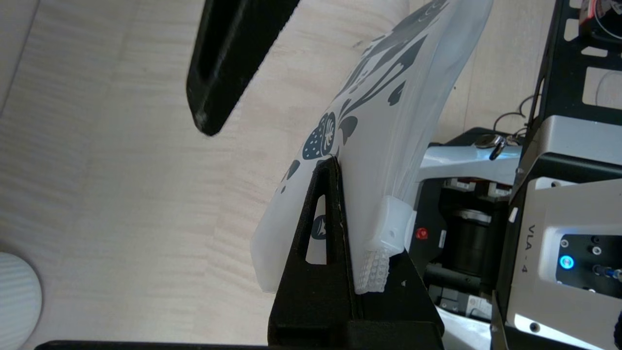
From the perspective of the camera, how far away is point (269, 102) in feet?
0.921

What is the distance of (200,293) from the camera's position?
261mm

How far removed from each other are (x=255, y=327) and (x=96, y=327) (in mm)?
134

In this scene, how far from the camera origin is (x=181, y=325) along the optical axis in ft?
0.847

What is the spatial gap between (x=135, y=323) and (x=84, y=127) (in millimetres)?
181

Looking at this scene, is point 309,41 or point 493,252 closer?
point 309,41

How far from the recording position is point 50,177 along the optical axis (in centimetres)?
28.3

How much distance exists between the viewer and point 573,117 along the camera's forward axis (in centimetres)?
41.2

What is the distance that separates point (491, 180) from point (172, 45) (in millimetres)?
799

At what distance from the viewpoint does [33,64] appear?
11.82 inches

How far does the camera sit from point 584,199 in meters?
0.314

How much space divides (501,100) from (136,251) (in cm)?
115.2

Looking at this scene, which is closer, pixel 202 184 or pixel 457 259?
pixel 202 184

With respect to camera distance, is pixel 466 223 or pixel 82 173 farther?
pixel 466 223

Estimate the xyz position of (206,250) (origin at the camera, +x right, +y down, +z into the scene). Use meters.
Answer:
(-0.088, 0.059, 0.266)

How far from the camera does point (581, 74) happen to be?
42.1 cm

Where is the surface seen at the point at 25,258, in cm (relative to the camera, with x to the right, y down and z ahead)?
(-24.8, 6.8, 27.3)
